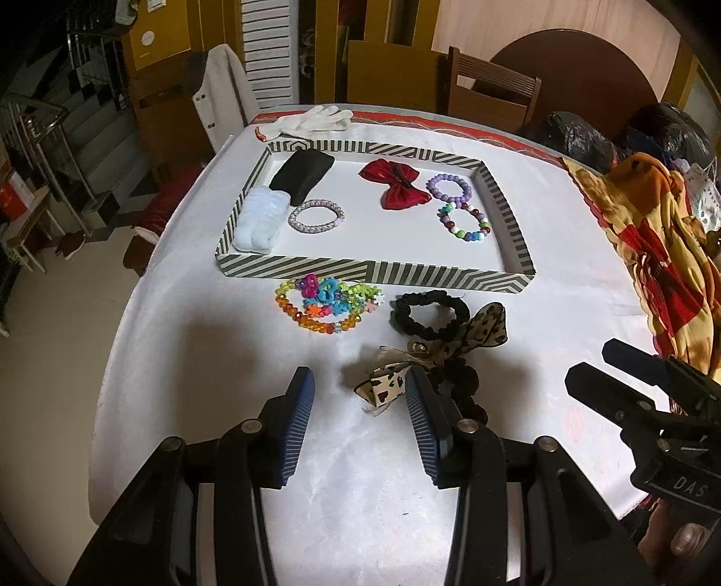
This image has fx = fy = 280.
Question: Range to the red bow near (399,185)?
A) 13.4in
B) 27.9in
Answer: A

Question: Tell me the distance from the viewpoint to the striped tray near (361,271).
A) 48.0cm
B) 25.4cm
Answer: B

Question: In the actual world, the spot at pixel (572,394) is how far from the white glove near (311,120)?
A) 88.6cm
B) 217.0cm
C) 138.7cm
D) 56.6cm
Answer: D

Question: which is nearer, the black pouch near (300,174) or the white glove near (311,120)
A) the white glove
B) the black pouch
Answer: B

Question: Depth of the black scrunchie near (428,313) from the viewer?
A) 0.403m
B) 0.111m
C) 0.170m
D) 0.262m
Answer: D

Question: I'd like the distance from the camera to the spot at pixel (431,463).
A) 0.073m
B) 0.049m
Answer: A

